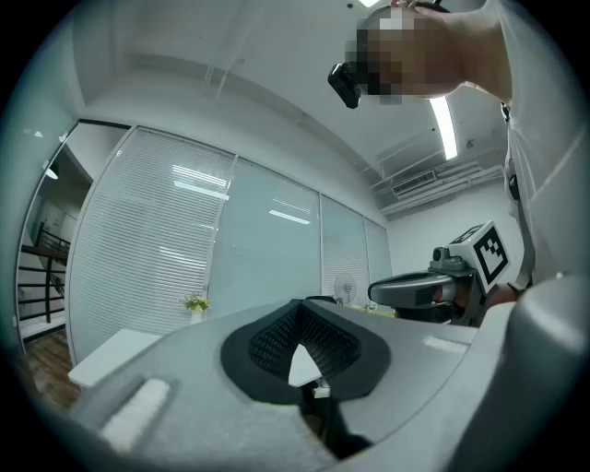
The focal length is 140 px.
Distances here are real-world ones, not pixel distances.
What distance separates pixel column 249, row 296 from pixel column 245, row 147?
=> about 1.42 m
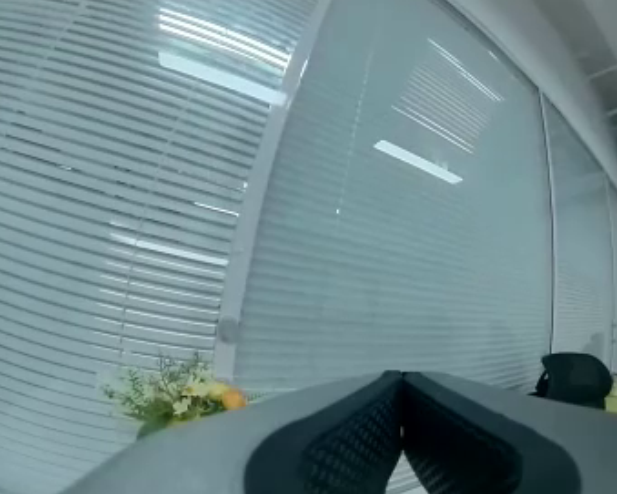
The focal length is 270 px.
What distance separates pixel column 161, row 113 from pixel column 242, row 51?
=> about 0.21 m
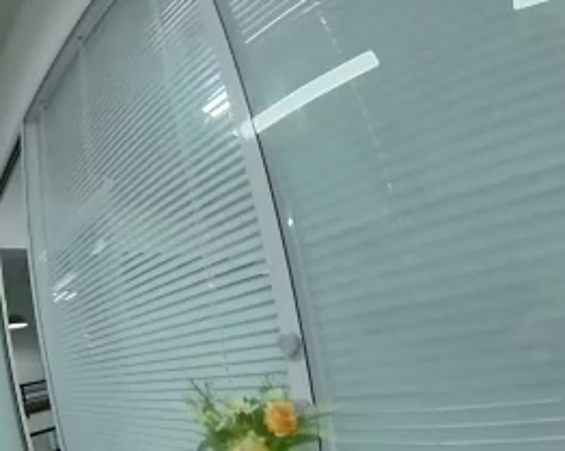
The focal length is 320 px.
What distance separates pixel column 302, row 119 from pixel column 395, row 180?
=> about 0.17 m
